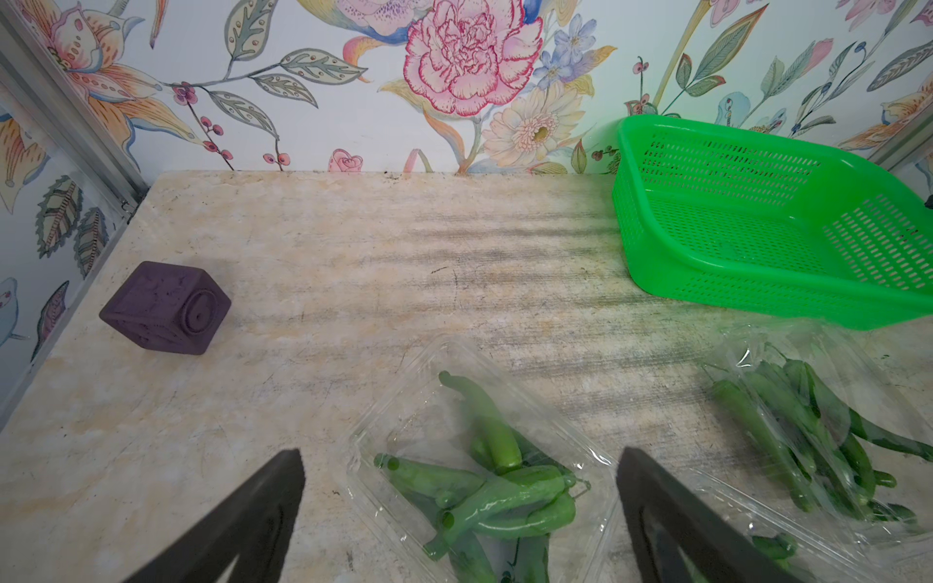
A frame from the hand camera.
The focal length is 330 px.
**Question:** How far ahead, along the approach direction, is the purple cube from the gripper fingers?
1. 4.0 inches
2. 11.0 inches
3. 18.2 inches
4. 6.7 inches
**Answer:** 4.

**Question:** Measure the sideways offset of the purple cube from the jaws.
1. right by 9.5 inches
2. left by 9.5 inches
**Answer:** 2.

